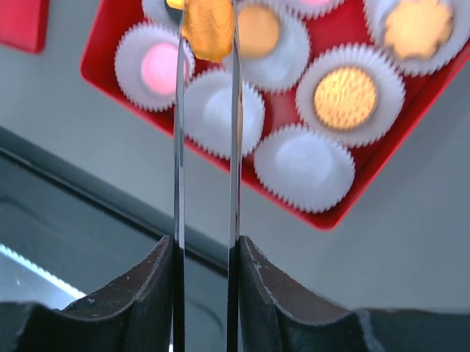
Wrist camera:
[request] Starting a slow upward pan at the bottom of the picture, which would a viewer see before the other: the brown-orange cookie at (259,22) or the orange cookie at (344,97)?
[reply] the orange cookie
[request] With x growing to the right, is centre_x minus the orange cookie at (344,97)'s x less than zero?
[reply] yes
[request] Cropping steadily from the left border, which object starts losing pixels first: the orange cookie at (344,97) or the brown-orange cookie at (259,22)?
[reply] the brown-orange cookie
